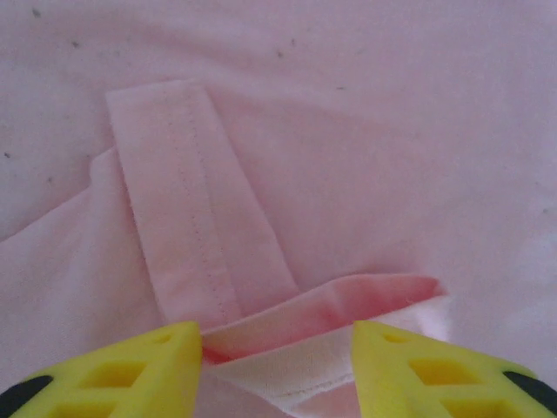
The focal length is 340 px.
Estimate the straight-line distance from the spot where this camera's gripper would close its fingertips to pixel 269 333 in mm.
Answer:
19

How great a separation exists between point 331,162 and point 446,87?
0.057 m

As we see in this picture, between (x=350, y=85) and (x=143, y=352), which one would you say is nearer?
(x=143, y=352)

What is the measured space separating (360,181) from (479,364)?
7.4 centimetres

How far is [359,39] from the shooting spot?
0.126 meters

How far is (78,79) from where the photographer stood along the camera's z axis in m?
0.107

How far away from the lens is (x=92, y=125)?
0.354 ft

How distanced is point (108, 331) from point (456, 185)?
0.139m

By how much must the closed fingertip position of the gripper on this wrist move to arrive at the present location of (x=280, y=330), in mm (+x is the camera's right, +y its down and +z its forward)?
(2, 4, 19)

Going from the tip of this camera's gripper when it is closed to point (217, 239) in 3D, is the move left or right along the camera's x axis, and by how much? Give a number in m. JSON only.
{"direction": "left", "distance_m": 0.020}

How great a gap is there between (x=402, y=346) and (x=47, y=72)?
0.413ft

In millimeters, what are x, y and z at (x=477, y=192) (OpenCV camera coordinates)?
(83, -7, 138)

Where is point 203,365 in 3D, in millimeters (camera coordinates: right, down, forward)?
(-22, 49, 107)

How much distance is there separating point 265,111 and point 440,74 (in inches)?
2.87

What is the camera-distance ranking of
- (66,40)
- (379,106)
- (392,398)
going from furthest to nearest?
(379,106) → (66,40) → (392,398)

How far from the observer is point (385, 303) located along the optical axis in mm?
122

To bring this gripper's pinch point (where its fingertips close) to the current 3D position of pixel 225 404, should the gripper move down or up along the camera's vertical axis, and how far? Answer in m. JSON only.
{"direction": "down", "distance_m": 0.033}

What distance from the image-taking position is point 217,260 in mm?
116

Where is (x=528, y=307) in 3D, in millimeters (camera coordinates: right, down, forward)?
(109, 42, 145)

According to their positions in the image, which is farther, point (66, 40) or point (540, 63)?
point (540, 63)

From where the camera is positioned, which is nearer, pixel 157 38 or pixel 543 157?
pixel 157 38

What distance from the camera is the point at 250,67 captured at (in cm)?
11.8

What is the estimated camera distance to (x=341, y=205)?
0.126 m

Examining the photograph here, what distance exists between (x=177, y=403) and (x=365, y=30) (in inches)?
5.25

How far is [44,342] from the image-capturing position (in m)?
0.106

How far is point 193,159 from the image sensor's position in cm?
11.5

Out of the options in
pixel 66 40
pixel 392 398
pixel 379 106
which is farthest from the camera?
pixel 379 106
